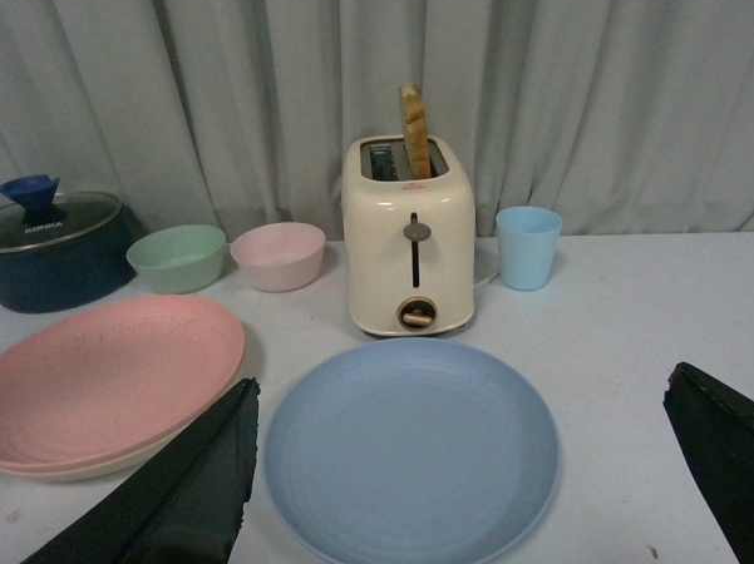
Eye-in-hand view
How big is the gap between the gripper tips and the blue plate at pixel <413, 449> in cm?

31.7

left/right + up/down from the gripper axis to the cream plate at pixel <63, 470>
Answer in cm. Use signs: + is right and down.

-25.2, 23.4

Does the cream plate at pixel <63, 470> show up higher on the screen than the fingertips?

no

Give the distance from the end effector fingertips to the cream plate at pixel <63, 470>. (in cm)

37.9

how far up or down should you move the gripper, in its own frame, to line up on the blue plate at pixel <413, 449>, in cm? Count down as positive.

25.0

